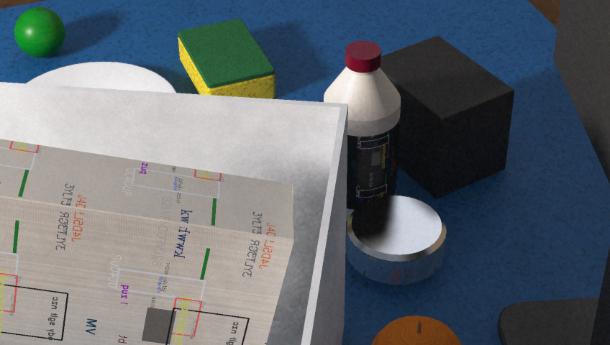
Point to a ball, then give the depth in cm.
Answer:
(39, 32), 126.4 cm

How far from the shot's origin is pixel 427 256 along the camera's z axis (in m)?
1.00

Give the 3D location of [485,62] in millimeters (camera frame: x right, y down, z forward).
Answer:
(192, -118, 1287)

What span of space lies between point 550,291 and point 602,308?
14.1 cm

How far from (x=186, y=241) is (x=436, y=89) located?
1.322 ft

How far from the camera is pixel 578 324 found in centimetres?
96.8

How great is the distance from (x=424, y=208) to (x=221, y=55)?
309mm

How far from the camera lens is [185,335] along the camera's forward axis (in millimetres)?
801

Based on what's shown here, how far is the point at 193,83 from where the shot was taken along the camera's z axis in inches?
49.58

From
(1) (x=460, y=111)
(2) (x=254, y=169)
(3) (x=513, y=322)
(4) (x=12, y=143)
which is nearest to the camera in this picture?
(4) (x=12, y=143)

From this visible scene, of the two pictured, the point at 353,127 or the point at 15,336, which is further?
the point at 353,127

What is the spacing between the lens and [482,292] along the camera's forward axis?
1.01 metres

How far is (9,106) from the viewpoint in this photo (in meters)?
0.88

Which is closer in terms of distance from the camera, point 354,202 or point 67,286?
point 67,286

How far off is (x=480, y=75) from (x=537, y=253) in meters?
0.17

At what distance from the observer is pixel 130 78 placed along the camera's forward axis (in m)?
1.24

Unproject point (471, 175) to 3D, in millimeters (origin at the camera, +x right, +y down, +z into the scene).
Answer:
(154, 3, 1117)

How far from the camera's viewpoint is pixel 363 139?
102.5 centimetres

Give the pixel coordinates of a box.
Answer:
(448,116)
